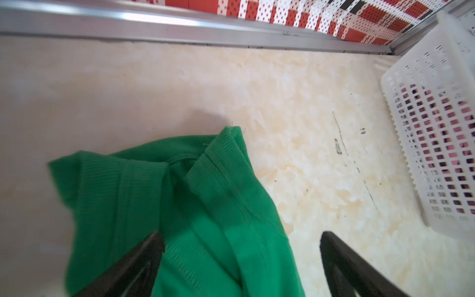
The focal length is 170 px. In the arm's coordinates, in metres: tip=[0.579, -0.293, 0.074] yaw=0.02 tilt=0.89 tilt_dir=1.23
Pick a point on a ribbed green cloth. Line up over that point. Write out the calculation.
Ribbed green cloth: pixel (208, 224)
Spot straight below the gripper: (219, 235)
Gap right in the image ≈ -0.008 m
Gap up in the image ≈ 0.007 m
Image right, in the arm's axes = (cos(yaw), sin(yaw)) = (cos(0.02), sin(0.02)) = (1.000, 0.020)
Image up, in the arm's axes = (-sin(yaw), cos(yaw)) = (-0.020, 1.000)
Move = gap right × image right + gap up × image up = -0.008 × (1.000, 0.020) + 0.007 × (-0.020, 1.000) = (-0.008, 0.007) m
New position = tip + move = (0.579, -0.293) + (-0.008, 0.007) = (0.571, -0.286) m
Distance to move = √((-0.008)² + 0.007²) = 0.011 m
Already lined up (within 0.02 m)? 0.011 < 0.02, so yes
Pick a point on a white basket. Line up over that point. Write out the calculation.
White basket: pixel (428, 84)
Spot straight below the gripper: (219, 235)
Gap right in the image ≈ 0.311 m
Gap up in the image ≈ 0.189 m
Image right, in the arm's axes = (cos(yaw), sin(yaw)) = (cos(0.02), sin(0.02)) = (1.000, 0.020)
Image up, in the arm's axes = (-sin(yaw), cos(yaw)) = (-0.020, 1.000)
Move = gap right × image right + gap up × image up = 0.311 × (1.000, 0.020) + 0.189 × (-0.020, 1.000) = (0.307, 0.195) m
New position = tip + move = (0.579, -0.293) + (0.307, 0.195) = (0.886, -0.098) m
Distance to move = √(0.307² + 0.195²) = 0.364 m
Already lined up (within 0.02 m)? 0.364 ≥ 0.02, so no
